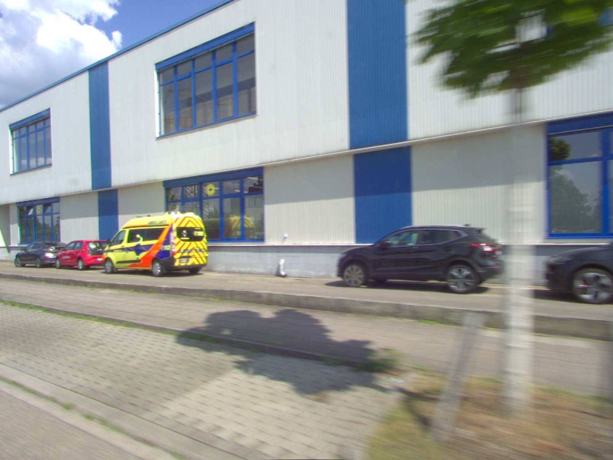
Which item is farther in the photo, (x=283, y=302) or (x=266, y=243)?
(x=266, y=243)

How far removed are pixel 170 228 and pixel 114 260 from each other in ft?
11.9

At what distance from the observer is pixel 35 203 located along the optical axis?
1009 inches

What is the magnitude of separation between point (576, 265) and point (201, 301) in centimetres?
754

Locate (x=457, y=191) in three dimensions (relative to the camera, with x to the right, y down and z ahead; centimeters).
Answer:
(438, -106, 1094)

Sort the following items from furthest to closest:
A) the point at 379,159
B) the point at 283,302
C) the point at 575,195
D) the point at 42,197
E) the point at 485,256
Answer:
the point at 42,197 > the point at 379,159 > the point at 575,195 > the point at 485,256 > the point at 283,302

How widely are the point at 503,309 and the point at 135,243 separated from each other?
44.4 ft

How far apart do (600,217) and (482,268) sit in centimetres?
345

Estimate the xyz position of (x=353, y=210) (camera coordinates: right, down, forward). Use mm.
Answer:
(1575, -642, 12768)

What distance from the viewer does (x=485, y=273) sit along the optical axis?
848 cm

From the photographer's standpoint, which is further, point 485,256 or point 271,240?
point 271,240

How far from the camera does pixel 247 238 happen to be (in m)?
15.4

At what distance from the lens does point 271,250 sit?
1457 cm

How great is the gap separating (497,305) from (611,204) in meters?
4.55

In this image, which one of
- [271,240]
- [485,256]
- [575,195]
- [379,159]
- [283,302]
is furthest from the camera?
[271,240]

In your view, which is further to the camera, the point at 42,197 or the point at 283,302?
the point at 42,197

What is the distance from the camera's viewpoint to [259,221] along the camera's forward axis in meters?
15.1

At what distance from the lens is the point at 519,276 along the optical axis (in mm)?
2567

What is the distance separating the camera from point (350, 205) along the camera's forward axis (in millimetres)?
12812

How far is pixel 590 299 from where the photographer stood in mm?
7288

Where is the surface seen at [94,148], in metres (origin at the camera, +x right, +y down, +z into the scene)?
(-11.78, -4.33, 20.97)

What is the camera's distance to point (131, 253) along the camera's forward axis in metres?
15.4

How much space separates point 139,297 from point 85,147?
16.9 metres
